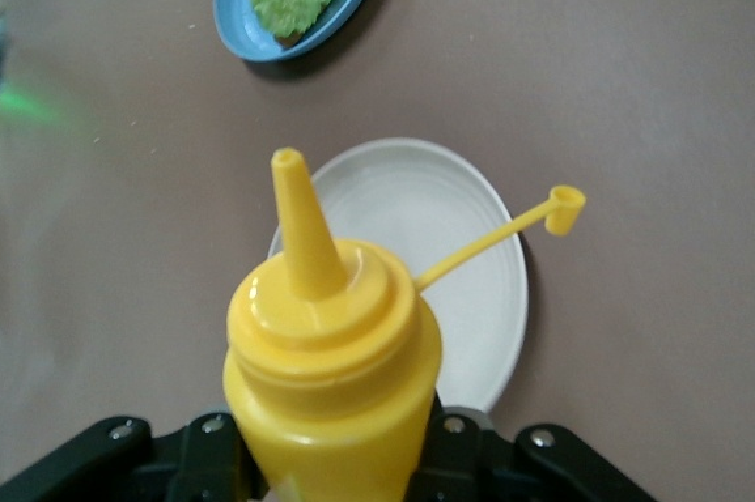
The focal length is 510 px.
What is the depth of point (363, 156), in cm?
35.3
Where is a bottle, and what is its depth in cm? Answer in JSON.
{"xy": [331, 368], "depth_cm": 8.8}
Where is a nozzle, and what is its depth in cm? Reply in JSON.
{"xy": [317, 276], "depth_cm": 9.5}
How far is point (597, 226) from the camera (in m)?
0.28
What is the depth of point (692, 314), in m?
0.25
